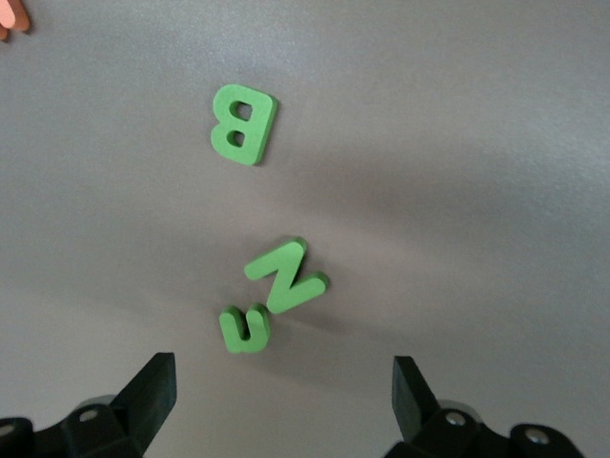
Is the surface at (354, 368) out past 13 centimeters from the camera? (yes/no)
yes
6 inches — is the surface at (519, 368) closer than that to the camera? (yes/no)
no
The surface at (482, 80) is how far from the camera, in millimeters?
Its depth is about 148 millimeters.
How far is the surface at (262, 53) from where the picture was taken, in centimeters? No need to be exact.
Roughly 15 centimeters from the viewpoint.
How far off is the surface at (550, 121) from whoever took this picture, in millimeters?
It's about 150 millimeters away.
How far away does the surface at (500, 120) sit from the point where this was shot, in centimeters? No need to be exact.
Roughly 15 centimeters from the viewpoint.
